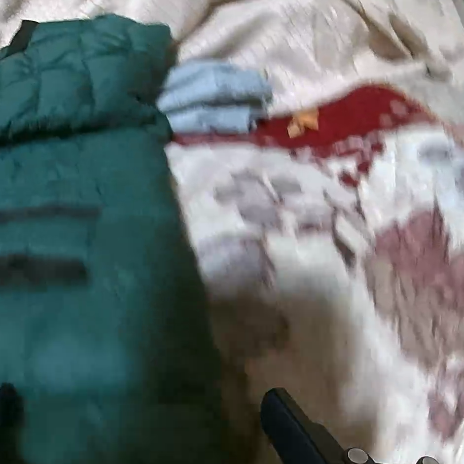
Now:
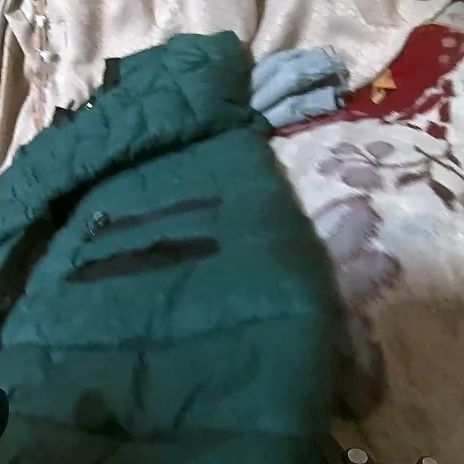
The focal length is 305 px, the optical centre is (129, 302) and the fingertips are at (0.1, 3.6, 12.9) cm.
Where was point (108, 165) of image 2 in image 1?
out of view
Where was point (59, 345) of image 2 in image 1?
out of view
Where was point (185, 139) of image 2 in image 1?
[75, 128]
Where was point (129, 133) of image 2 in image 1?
[16, 109]
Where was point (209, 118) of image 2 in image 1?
[107, 110]
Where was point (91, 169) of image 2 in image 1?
out of view
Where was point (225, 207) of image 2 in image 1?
[103, 226]
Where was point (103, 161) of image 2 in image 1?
out of view
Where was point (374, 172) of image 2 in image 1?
[275, 212]
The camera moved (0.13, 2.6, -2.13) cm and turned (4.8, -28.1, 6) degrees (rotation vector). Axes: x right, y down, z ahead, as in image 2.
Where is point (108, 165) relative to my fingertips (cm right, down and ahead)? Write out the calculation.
Same point in image 1: out of view, so can't triangulate
Depth: about 29.9 cm
Right of the camera: about -2.2 cm
Down from the camera: about -14.5 cm
Offset = (right, down, depth) - fingertips = (-2.2, -14.5, 29.9) - (0.1, 3.6, 12.9) = (-2.3, -18.1, 17.0) cm
Between the fingers? no
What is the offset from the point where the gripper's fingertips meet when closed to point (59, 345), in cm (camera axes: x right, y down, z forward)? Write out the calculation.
Same point in image 1: out of view, so can't triangulate
Depth: about 17.0 cm
Right of the camera = (x - centre x) * depth / focal length = (59 - 129) * 17.0 / 305 = -3.9 cm
Down from the camera = (y - centre y) * depth / focal length = (345 - 302) * 17.0 / 305 = 2.4 cm
Offset = (right, down, depth) - fingertips = (-3.9, 2.4, 17.0) - (0.1, 3.6, 12.9) = (-4.0, -1.2, 4.1) cm
Between the fingers? no
